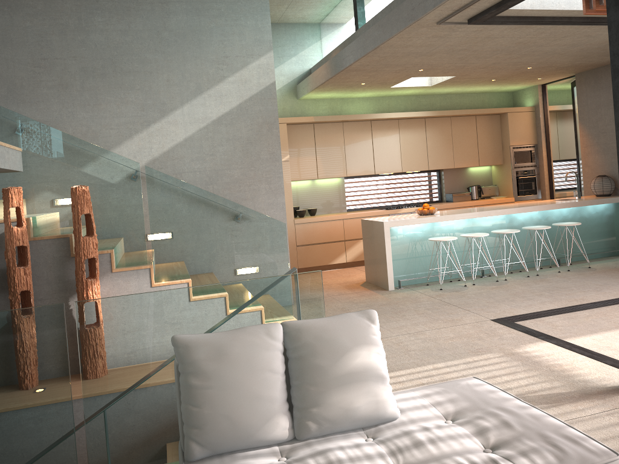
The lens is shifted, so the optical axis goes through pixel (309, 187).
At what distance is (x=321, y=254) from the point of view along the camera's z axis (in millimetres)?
8834

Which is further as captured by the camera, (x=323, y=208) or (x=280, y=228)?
(x=323, y=208)

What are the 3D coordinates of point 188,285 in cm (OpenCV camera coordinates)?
(-110, 90, 487)

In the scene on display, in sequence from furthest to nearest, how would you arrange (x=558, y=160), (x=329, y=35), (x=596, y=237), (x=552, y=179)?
(x=558, y=160) → (x=552, y=179) → (x=329, y=35) → (x=596, y=237)

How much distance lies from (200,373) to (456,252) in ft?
18.9

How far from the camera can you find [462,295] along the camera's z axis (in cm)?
635

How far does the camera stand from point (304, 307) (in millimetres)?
3066

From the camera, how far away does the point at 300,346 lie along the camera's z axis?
7.83ft

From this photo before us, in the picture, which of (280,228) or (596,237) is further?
(596,237)

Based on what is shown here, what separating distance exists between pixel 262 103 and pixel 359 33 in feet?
5.81

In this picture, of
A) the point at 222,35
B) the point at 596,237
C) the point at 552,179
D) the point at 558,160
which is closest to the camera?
the point at 222,35

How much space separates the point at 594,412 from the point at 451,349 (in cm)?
141

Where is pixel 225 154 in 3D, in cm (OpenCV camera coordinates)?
(-100, -39, 639)

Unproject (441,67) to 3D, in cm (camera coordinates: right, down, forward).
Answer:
(186, -168, 754)

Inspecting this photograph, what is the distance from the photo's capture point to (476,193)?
10073mm

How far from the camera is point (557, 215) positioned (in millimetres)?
7877

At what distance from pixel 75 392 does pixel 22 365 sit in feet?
5.62

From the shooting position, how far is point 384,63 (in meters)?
6.91

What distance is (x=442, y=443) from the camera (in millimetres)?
2142

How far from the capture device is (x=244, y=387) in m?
2.23

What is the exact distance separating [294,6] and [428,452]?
24.8ft

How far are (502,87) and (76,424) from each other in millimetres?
8732

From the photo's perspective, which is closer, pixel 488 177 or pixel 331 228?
pixel 331 228
